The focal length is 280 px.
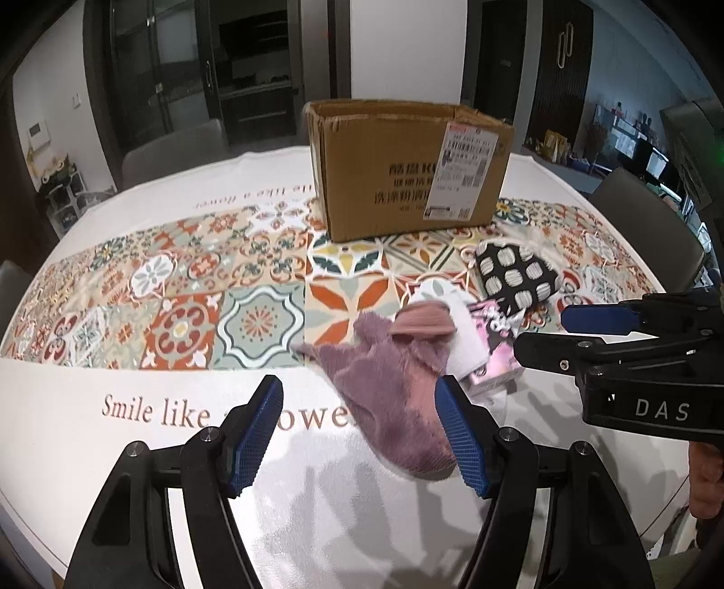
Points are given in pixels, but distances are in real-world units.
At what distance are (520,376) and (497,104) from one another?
3249 millimetres

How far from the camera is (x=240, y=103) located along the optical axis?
2.337m

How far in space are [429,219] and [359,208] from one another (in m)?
0.091

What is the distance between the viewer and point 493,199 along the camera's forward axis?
317mm

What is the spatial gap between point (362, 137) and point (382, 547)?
331 mm

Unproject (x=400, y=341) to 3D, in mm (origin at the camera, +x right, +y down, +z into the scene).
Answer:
(31, 25, 204)

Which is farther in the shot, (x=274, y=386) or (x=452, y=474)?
(x=452, y=474)

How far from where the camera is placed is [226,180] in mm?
482

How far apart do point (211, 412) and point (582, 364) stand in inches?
9.58

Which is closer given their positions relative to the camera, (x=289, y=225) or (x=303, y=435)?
(x=303, y=435)

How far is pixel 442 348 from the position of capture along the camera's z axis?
0.201 metres

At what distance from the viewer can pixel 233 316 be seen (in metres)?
0.256

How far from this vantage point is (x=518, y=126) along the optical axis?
1923 millimetres

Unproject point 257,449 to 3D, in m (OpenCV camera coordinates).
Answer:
(-0.035, 0.048, 0.082)

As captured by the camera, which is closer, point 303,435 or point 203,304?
point 303,435

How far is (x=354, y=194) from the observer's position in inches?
10.82

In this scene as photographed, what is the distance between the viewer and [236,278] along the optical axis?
0.290 m

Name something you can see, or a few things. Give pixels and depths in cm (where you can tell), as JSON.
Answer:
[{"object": "white cloth", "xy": [460, 335], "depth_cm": 20.0}, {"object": "purple fuzzy cloth", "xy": [384, 384], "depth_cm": 16.7}, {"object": "worktop", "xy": [68, 408]}]
